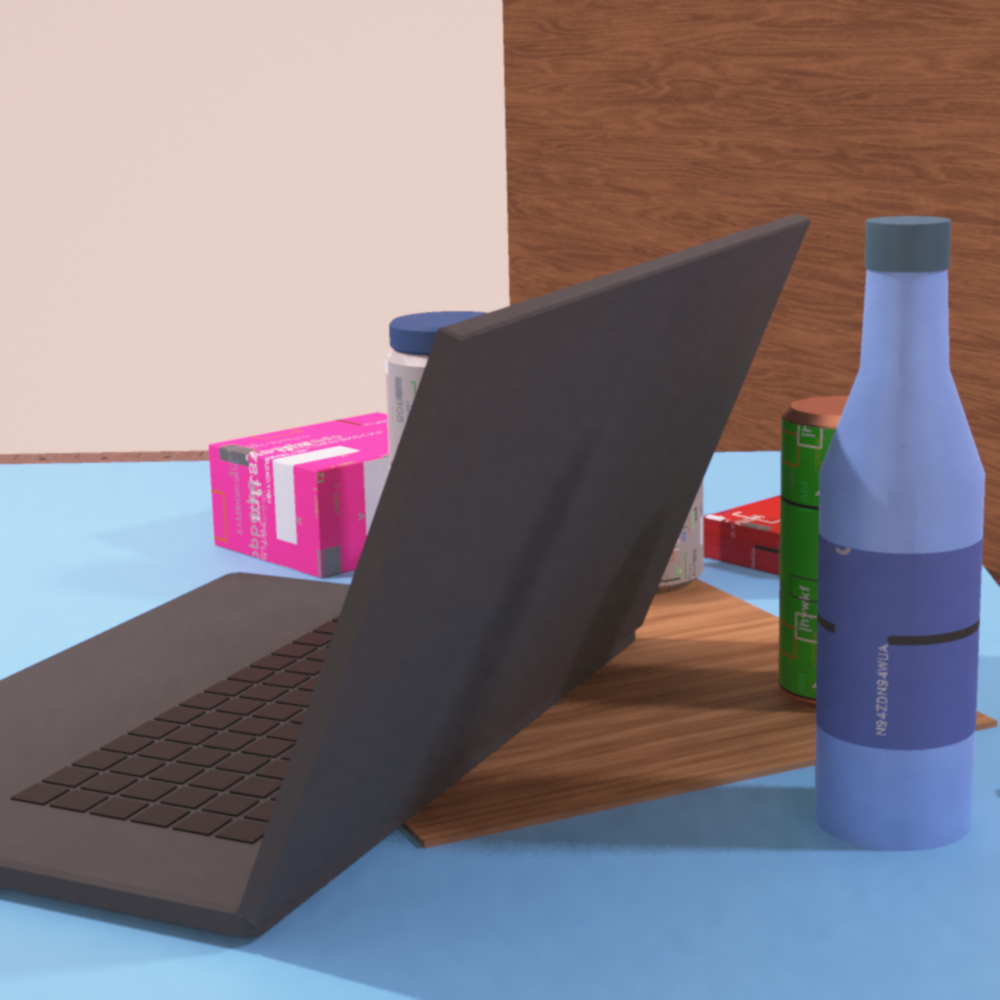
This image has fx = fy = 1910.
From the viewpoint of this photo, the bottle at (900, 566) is 68.6 cm away.
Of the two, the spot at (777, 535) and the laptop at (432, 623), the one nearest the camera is the laptop at (432, 623).
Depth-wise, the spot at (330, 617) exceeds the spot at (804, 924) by 31.0 cm.
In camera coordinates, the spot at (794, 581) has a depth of 84.4 cm.
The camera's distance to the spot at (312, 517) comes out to 108.3 cm.
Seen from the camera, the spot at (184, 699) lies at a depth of 85.1 cm.
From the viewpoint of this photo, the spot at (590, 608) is 84.6 cm away.
